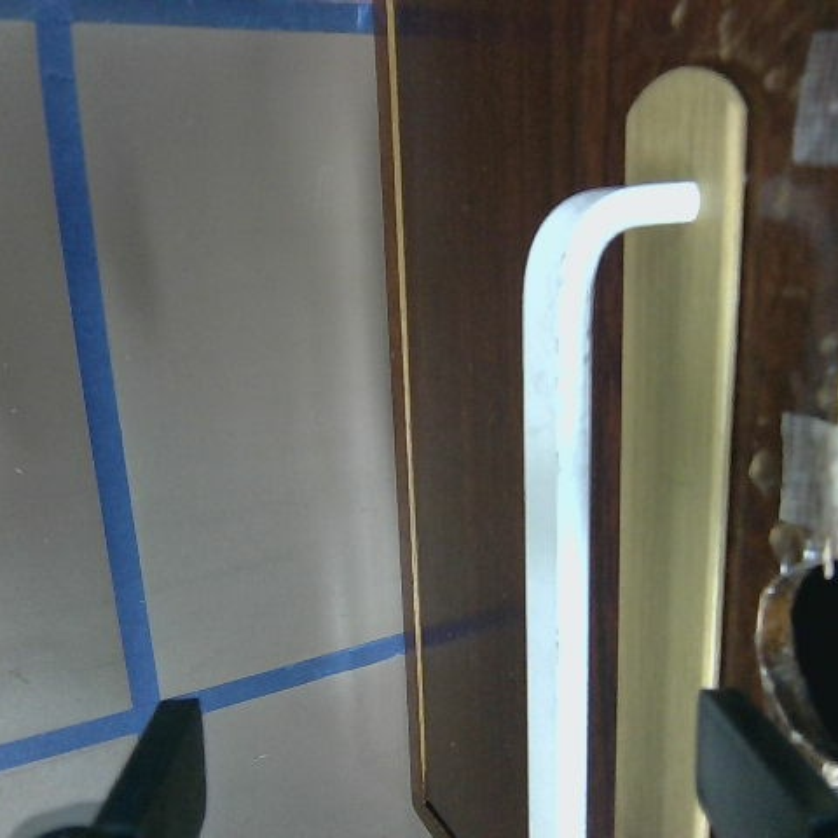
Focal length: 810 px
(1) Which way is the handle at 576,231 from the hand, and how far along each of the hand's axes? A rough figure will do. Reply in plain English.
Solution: 1 in right, 4 in up and 0 in back to reach the handle at 576,231.
